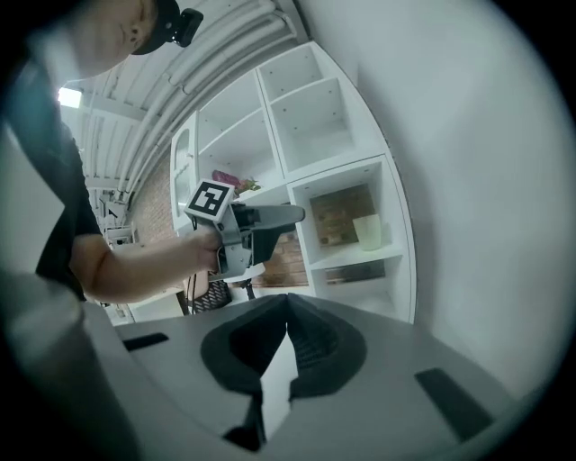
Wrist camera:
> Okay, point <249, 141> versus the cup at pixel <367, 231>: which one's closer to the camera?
The cup at pixel <367, 231>.
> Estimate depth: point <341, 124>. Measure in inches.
20.3 in.
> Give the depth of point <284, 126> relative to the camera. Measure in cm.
48.1 cm.
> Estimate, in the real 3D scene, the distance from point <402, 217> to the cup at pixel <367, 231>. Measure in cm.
10.1 cm.
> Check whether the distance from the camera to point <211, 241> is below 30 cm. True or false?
True.
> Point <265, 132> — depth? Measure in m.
0.536 m.
